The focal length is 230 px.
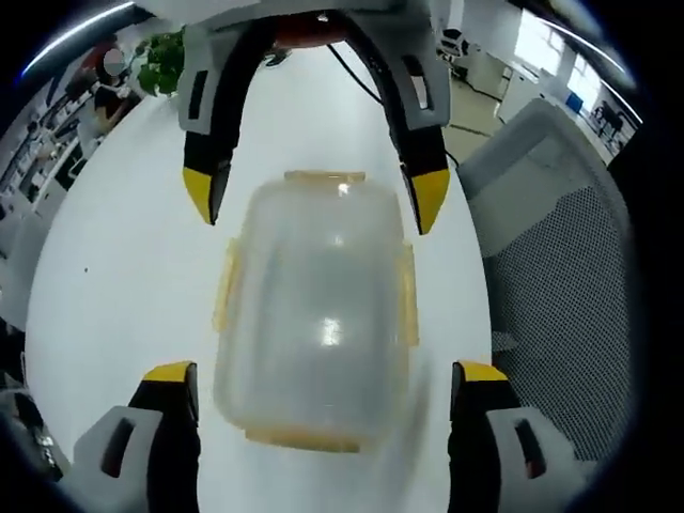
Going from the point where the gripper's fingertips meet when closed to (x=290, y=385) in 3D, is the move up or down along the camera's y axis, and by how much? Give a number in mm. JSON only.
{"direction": "down", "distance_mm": 55}

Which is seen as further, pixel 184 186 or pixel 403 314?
pixel 184 186

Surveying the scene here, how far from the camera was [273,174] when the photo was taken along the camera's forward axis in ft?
0.867

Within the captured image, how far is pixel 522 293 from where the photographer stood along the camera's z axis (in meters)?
0.183

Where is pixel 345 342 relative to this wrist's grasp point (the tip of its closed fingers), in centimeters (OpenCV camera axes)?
(1.2, 1.9, 5.6)

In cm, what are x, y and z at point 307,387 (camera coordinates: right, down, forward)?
(-2.3, 10.6, 16.5)

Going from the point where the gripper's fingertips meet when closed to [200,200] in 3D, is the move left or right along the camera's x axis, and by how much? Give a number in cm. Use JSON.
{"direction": "left", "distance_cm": 7.5}

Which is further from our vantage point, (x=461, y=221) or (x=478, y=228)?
(x=478, y=228)

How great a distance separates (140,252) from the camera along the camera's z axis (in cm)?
22.6

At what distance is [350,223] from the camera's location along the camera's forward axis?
22.9 cm

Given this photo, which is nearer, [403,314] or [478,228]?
[403,314]

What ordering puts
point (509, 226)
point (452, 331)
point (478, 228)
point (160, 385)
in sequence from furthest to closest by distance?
point (478, 228)
point (509, 226)
point (452, 331)
point (160, 385)

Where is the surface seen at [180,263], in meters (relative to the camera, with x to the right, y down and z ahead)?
(-0.178, 0.005, 0.217)

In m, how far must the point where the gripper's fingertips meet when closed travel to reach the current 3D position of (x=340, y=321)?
0.065

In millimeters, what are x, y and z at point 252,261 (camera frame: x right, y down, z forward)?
(-81, 3, 215)

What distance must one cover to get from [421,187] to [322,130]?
0.854ft

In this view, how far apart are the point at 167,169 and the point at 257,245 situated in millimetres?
270

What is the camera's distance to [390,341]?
0.179 m

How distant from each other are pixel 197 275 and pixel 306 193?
151mm

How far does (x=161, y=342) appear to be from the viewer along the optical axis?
17.8 centimetres

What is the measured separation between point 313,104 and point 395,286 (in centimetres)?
35.5

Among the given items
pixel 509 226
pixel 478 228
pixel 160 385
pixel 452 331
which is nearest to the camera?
pixel 160 385

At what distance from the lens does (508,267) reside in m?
0.208

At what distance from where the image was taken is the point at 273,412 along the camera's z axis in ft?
0.508

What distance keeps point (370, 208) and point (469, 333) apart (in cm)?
16.3

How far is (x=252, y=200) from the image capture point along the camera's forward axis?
0.248 m
